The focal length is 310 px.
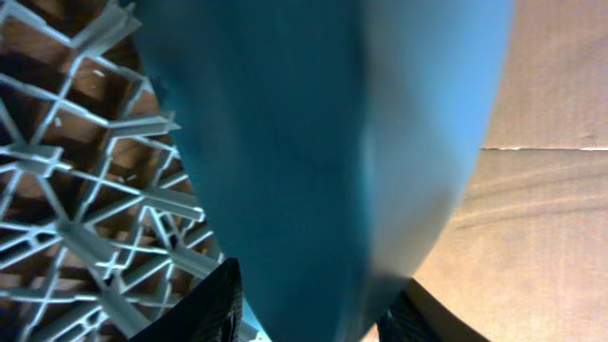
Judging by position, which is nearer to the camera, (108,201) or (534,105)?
(108,201)

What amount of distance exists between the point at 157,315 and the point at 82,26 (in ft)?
0.681

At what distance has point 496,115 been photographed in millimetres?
301

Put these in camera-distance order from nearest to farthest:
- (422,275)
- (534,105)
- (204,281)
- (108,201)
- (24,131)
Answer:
1. (204,281)
2. (24,131)
3. (108,201)
4. (534,105)
5. (422,275)

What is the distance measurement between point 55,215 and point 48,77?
0.271ft

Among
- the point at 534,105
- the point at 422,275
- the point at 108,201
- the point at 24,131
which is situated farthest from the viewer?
the point at 422,275

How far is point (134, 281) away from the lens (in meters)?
0.223

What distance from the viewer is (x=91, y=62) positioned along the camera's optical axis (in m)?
0.194

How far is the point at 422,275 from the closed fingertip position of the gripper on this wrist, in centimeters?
41.8

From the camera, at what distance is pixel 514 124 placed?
0.295 m

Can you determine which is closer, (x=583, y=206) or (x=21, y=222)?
(x=21, y=222)

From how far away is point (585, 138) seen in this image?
0.267m

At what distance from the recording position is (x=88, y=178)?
19.8 cm

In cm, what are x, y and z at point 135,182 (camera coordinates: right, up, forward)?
(-11.9, -1.0, 22.0)

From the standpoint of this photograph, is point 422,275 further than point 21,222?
Yes

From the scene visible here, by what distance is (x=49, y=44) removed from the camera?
17.7 centimetres

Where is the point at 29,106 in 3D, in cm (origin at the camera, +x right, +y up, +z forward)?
(-15.5, 3.6, 17.5)

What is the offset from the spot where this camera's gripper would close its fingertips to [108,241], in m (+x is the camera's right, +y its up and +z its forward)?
(-0.131, -0.015, 0.114)

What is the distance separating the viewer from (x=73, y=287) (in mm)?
196

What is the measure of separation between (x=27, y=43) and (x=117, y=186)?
95mm

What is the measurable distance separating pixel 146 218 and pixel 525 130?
34.3 centimetres

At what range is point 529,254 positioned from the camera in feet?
1.122

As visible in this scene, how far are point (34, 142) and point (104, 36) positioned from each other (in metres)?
0.076

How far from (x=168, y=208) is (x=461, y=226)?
335 mm

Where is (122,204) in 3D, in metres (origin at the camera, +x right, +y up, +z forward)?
(-0.124, -0.025, 0.213)

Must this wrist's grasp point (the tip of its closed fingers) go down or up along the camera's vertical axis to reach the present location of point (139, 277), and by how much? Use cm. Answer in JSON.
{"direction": "down", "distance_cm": 4.5}

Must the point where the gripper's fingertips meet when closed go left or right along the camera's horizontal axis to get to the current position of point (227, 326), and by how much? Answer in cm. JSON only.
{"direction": "left", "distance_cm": 2.0}
